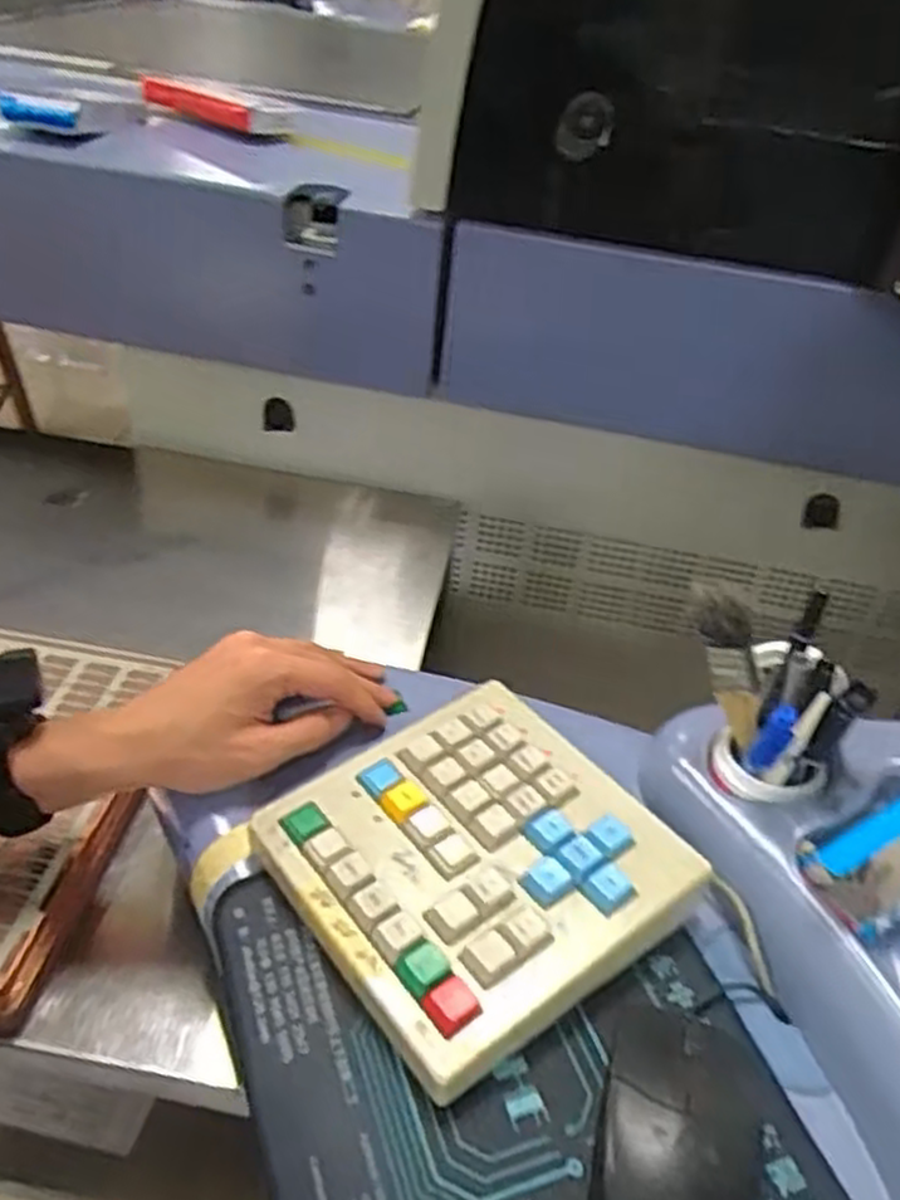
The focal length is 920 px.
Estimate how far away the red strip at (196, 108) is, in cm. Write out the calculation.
Edge pixels: (140, 87), (252, 119)
Physical span: about 11.0 cm
Span in the image = sqrt((252 - 140)^2 + (119 - 87)^2) = 116 px
Depth = focal length * physical span / span in the image = 920 * 11.0 / 116 = 87.2 cm
